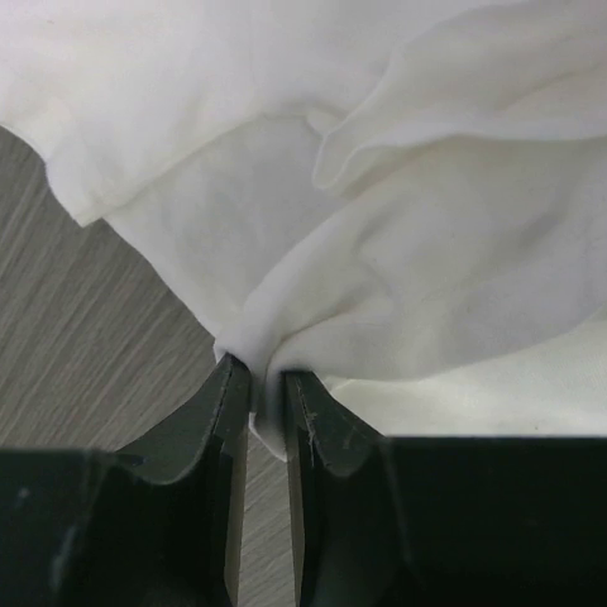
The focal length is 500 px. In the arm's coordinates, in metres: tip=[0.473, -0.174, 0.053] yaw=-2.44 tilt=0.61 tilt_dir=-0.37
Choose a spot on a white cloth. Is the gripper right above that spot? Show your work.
White cloth: pixel (390, 195)
Going straight down, the gripper lands at: (265, 367)
Offset right in the picture ≈ 0.031 m
Offset up in the picture ≈ 0.050 m
Picture right, in the arm's axes = (cos(yaw), sin(yaw)) = (cos(-2.44), sin(-2.44)) = (-0.764, -0.645)
Picture up, in the arm's axes = (-sin(yaw), cos(yaw)) = (0.645, -0.764)
Move = offset right · picture right + offset up · picture up = 0.031 · (-0.764, -0.645) + 0.050 · (0.645, -0.764) = (0.009, -0.058) m
New position = tip + move = (0.473, -0.174) + (0.009, -0.058) = (0.482, -0.232) m
Length of the move = √(0.009² + (-0.058)²) = 0.059 m
Lined up (within 0.02 m)? 0.059 ≥ 0.02, so no
